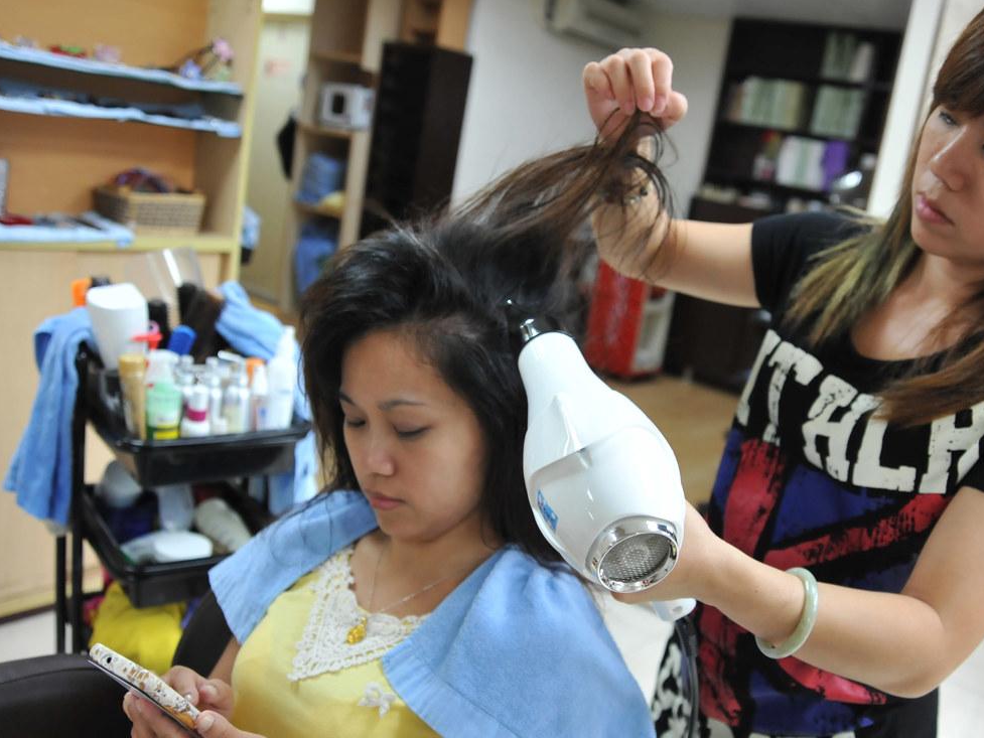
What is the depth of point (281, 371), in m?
1.588
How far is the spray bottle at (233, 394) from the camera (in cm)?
152.4
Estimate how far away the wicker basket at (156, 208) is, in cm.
224.8
